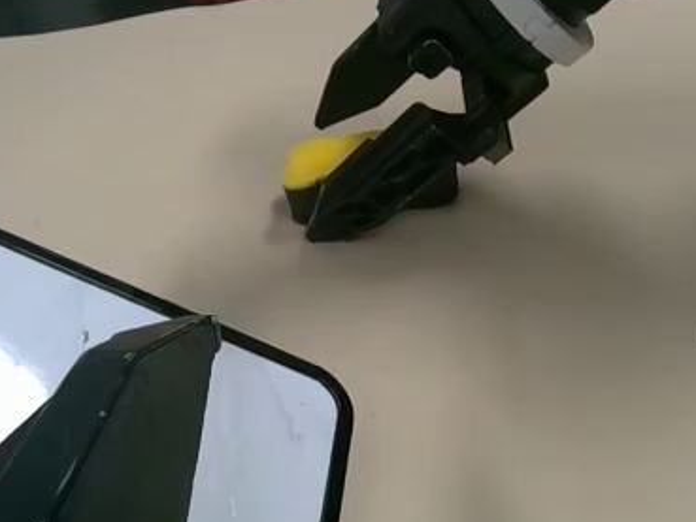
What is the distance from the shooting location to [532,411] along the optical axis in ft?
0.69

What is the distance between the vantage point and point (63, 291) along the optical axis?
196 millimetres

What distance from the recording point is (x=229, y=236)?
1.000ft

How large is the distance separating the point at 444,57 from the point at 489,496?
146 mm

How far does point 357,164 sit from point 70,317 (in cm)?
12.6

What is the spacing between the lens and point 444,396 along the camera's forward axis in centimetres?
21.9

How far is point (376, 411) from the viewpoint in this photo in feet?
0.71

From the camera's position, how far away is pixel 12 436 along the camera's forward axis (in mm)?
68

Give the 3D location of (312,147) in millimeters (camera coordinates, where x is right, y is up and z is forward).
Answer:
(-14, 46, 308)

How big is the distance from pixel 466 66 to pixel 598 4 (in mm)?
48

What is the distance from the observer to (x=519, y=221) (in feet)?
0.92

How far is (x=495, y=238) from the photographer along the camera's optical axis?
0.896ft

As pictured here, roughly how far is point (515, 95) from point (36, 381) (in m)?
0.18

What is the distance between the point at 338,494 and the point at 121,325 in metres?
0.07

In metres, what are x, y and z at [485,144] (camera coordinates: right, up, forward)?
(0.050, 0.042, 0.269)

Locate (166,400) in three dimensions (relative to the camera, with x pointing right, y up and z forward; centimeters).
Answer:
(-2.0, -1.5, 8.3)

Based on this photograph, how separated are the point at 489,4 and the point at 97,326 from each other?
0.15 m

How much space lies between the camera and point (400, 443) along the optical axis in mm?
207
